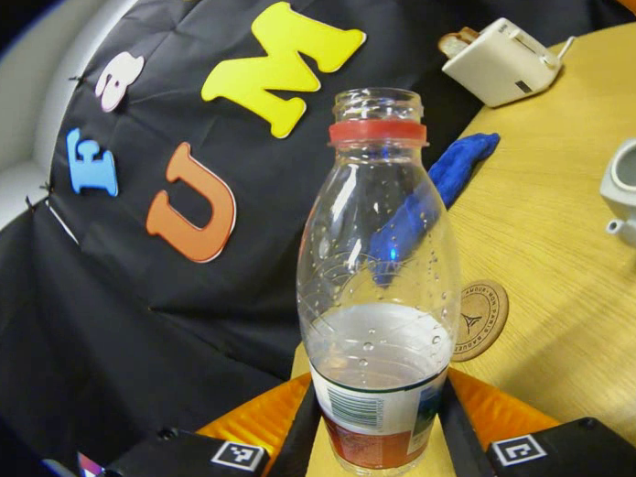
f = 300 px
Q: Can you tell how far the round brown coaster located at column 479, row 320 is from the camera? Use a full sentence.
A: The camera sees the round brown coaster located at column 479, row 320 at a depth of 8.8 in.
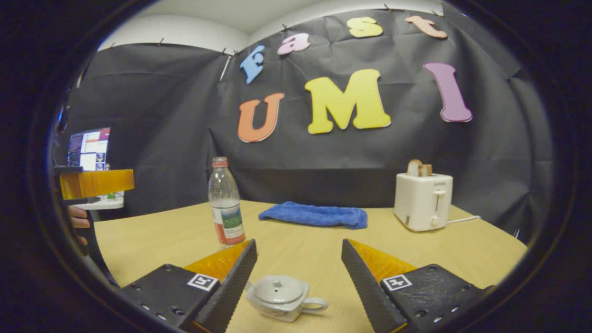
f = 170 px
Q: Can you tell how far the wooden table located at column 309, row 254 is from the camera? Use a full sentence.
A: The camera sees the wooden table located at column 309, row 254 at a depth of 12.5 in.
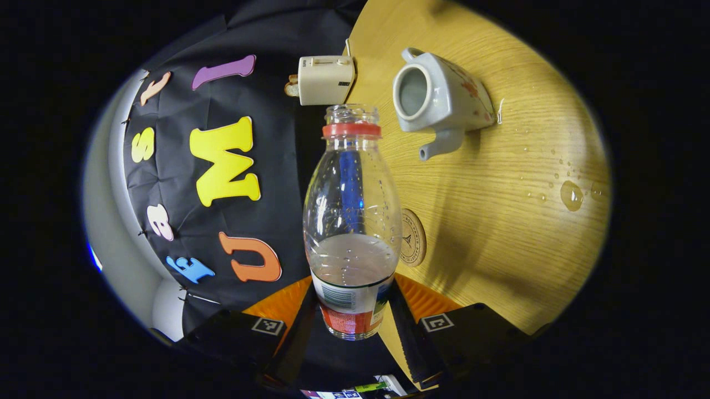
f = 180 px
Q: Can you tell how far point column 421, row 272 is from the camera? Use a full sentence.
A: The camera sees point column 421, row 272 at a depth of 9.0 in.
